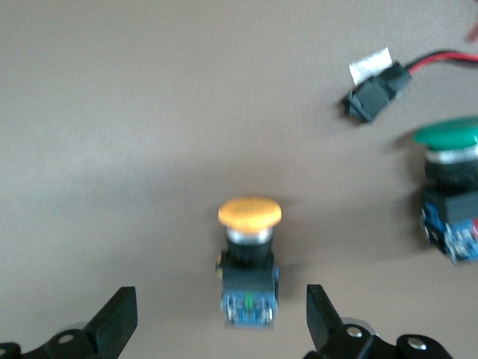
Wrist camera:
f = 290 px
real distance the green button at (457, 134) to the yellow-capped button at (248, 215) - 0.122 m
